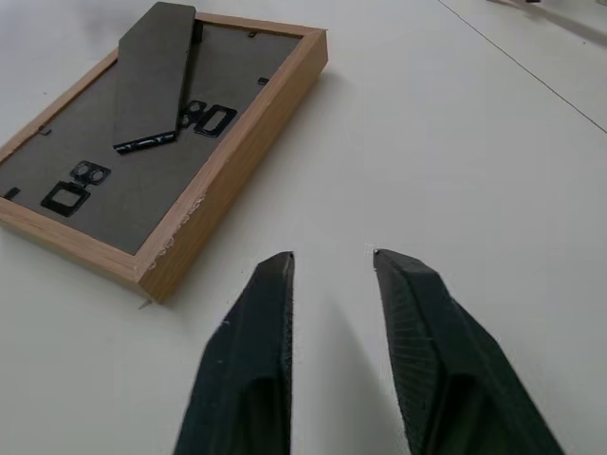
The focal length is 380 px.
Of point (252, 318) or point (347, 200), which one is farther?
point (347, 200)

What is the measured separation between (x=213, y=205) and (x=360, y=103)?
3.98 inches

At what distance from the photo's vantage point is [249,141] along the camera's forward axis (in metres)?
0.168

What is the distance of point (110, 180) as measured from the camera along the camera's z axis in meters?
0.164

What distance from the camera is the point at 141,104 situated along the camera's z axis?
184 millimetres

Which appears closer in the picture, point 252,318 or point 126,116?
point 252,318

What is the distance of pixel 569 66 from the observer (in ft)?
0.653

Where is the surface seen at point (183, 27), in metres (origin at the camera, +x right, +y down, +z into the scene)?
(-0.067, -0.116, 0.215)

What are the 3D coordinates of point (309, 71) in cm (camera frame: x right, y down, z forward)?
(0.6, -8.3, 19.9)

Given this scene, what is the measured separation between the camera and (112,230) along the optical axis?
14.7 cm

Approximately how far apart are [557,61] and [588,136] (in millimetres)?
56

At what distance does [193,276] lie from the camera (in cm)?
16.0

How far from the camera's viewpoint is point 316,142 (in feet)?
0.631

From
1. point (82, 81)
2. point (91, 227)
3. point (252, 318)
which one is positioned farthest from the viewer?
point (82, 81)

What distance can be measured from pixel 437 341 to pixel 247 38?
20.1cm

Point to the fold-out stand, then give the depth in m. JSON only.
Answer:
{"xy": [152, 76], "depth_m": 0.195}

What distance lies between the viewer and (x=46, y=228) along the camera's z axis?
15.1cm

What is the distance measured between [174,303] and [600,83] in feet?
0.770
